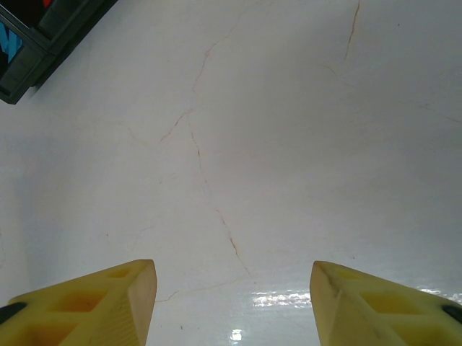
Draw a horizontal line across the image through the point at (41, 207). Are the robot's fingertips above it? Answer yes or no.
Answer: no
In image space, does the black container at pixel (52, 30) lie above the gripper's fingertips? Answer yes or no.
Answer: yes
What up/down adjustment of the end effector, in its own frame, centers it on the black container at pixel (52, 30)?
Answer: 73 millimeters up
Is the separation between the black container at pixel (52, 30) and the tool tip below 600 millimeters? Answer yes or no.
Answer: yes
